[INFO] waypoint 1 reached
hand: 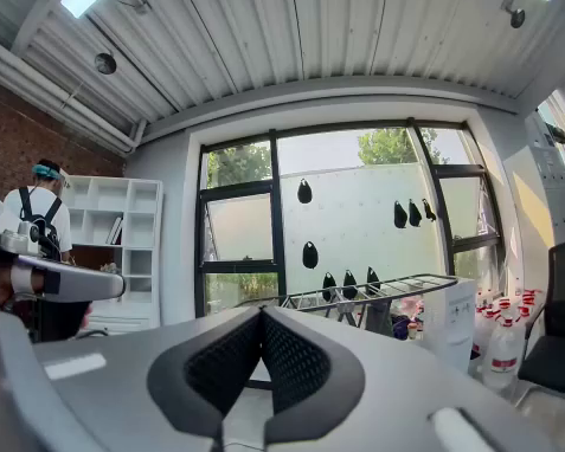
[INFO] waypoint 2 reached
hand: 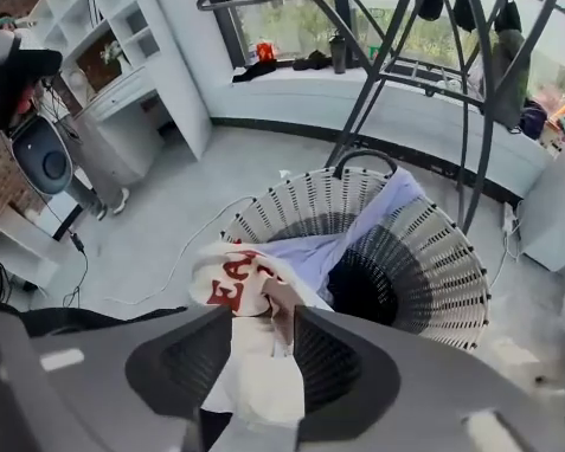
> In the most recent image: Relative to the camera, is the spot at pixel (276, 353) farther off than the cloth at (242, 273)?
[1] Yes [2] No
2
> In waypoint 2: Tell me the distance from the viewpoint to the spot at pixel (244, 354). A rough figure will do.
0.2 meters
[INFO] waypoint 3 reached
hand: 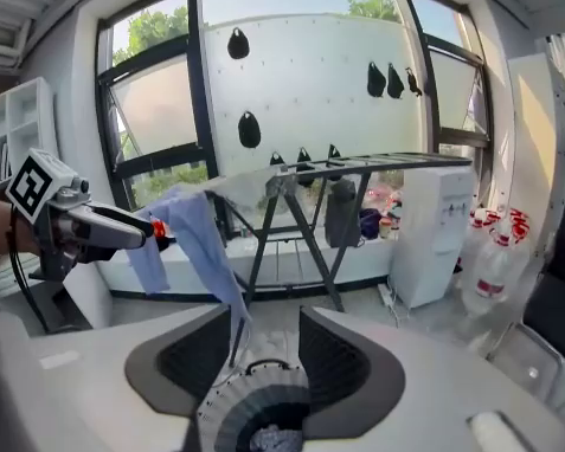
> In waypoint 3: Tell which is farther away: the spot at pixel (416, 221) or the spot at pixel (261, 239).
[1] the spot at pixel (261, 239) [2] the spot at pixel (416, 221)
2
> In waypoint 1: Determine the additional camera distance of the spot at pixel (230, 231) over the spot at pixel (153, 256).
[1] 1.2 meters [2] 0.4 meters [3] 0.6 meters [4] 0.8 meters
3
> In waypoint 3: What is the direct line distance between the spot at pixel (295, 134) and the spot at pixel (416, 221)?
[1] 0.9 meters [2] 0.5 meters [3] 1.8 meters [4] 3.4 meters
1
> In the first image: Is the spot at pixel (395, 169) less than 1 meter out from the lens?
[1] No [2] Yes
1
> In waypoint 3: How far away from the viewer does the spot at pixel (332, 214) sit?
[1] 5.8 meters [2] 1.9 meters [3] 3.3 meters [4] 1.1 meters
4
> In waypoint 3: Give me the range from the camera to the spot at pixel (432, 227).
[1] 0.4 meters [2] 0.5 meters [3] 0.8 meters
3
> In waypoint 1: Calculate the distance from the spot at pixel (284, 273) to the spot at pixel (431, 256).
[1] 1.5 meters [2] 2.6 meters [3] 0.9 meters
1
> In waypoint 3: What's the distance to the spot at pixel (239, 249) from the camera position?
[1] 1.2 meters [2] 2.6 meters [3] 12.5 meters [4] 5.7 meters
1
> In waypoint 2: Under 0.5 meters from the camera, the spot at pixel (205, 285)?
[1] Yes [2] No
1
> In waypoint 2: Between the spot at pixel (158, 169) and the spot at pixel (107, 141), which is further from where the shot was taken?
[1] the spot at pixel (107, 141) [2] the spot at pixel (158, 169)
2
